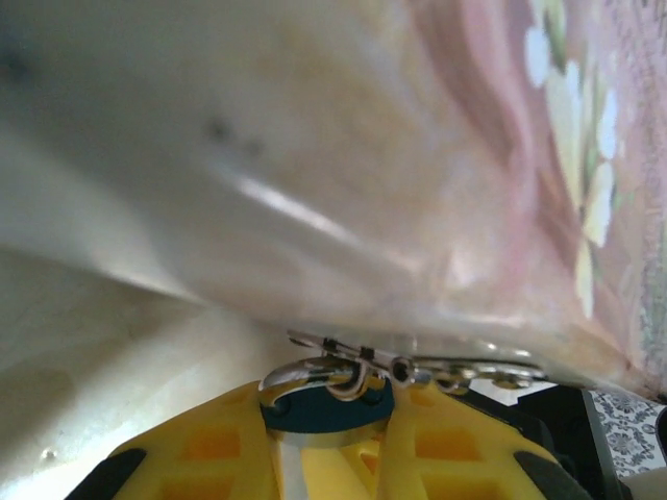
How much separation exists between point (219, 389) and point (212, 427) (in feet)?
0.182

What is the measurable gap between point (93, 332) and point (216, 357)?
37 mm

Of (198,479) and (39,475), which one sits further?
(39,475)

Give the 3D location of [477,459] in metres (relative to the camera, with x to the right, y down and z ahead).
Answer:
(0.023, 0.032, 0.063)

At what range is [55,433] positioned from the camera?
0.091 m

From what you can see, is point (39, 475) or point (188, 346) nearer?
point (39, 475)

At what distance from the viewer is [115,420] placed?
10.1 centimetres

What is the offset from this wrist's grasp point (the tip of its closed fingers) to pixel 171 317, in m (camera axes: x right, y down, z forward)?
(-0.043, -0.017, 0.017)

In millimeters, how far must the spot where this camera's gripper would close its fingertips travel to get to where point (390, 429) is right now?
27

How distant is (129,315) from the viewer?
10.2cm

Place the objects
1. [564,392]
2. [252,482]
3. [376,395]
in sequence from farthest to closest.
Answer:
[564,392], [376,395], [252,482]

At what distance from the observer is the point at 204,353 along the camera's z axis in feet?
0.392

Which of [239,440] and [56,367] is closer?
[239,440]

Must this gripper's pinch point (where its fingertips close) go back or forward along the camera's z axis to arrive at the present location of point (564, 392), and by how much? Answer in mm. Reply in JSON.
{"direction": "forward", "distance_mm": 49}

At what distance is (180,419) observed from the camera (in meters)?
0.073

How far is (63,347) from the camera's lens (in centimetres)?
9.1

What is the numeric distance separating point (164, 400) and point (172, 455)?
0.054m

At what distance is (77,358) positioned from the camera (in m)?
0.093

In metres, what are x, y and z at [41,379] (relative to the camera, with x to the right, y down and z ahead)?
(-0.062, 0.027, 0.088)

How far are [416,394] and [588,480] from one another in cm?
8.1

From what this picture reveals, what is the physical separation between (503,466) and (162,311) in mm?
87

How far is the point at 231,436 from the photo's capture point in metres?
0.071

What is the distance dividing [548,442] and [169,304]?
0.388 ft

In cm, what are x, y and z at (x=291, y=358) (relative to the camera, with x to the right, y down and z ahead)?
(-1.3, 3.8, 14.7)

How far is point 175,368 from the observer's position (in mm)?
113

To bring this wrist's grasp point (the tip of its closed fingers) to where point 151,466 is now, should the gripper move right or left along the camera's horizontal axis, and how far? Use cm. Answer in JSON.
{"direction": "left", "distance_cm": 2.6}

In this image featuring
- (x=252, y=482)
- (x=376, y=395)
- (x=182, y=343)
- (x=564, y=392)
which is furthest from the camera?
(x=564, y=392)
